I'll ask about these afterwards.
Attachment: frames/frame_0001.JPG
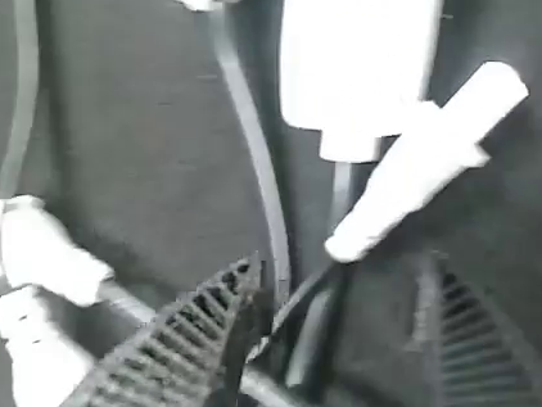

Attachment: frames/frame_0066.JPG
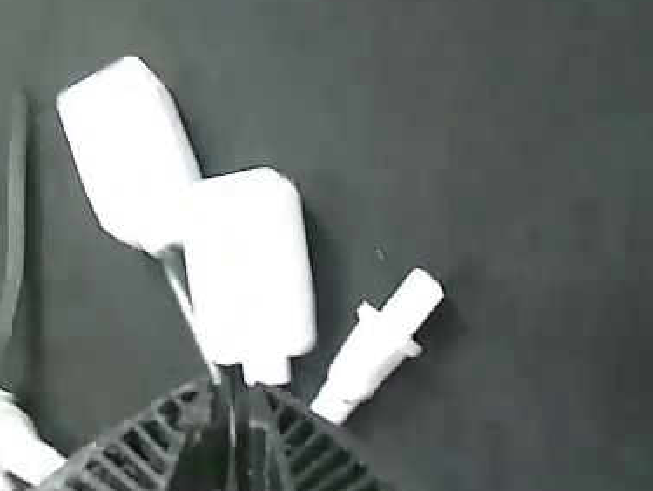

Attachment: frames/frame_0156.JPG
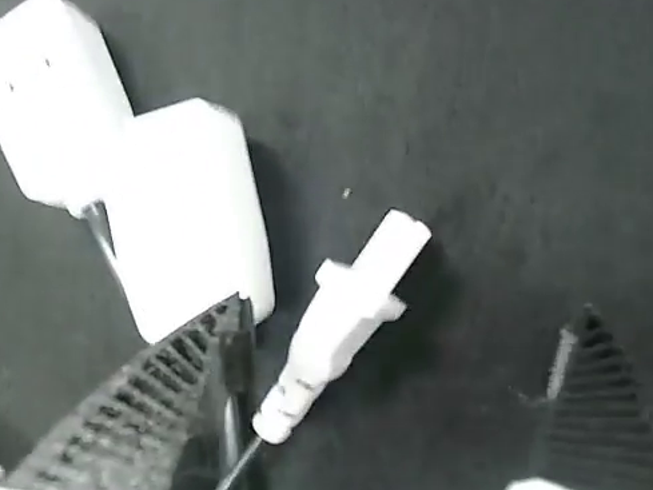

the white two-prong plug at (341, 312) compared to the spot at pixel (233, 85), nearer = white two-prong plug at (341, 312)
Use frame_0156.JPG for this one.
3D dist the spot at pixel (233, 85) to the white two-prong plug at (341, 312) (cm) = 7
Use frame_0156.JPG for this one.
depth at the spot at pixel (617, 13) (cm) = 13
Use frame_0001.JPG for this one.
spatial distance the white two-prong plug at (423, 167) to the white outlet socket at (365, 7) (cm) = 4
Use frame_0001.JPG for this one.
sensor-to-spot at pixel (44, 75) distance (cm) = 18
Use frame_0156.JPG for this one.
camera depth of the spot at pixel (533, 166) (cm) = 13
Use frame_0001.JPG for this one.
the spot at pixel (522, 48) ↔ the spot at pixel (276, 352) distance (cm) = 10
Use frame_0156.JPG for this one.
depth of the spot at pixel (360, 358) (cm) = 14
